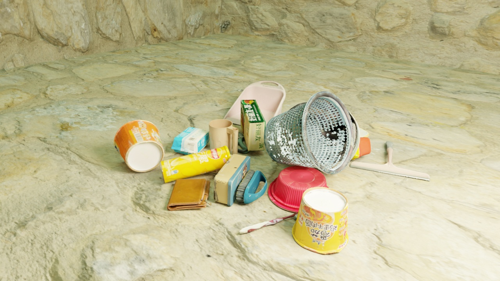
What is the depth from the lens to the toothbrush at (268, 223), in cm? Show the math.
Edges: (238, 232), (297, 213)
True span parallel to the image plane ≈ 15.6 cm
Span in pixels = sqrt((297 - 238)^2 + (232 - 213)^2) = 62 px
Focal length ≈ 360 px
Depth = focal length * true span / span in pixels = 360 * 15.6 / 62 = 90.6 cm
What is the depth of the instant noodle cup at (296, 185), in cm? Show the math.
Edges: (275, 204), (317, 169)
True span parallel to the image plane ≈ 15.8 cm
Span in pixels = sqrt((317 - 275)^2 + (204 - 169)^2) = 55 px
Depth = focal length * true span / span in pixels = 360 * 15.8 / 55 = 103.4 cm
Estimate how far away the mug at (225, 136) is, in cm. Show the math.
Edges: (230, 120), (230, 153)
True span parallel to the image plane ≈ 11.5 cm
Span in pixels = 153 - 120 = 33 px
Depth = focal length * true span / span in pixels = 360 * 11.5 / 33 = 125.5 cm
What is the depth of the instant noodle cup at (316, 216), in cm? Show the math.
Edges: (321, 186), (321, 253)
True span parallel to the image plane ≈ 16.3 cm
Span in pixels = 253 - 186 = 67 px
Depth = focal length * true span / span in pixels = 360 * 16.3 / 67 = 87.6 cm
